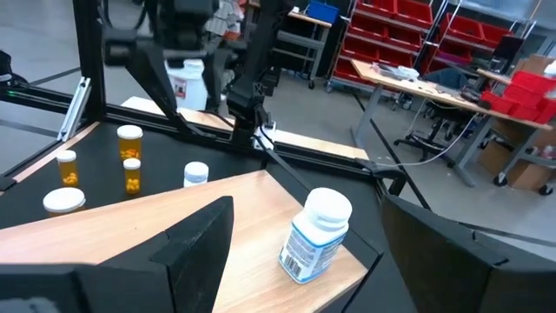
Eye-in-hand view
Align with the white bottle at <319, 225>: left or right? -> right
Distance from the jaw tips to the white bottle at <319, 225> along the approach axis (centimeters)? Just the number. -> 10.5
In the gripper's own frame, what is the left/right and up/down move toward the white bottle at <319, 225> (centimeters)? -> 2.3 right / 8.1 down
